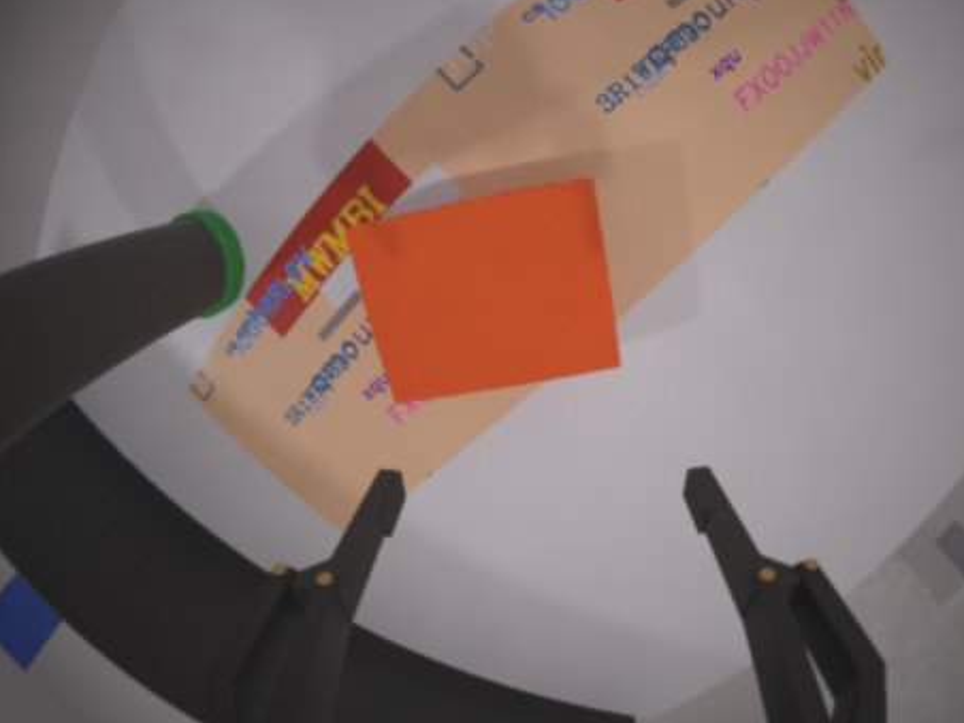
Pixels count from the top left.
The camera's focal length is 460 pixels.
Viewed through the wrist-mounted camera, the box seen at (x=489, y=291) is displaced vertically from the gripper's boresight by 4 centimetres up.
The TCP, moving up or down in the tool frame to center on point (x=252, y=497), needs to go 20 centimetres down.
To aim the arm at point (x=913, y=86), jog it 34 centimetres right and 22 centimetres up.
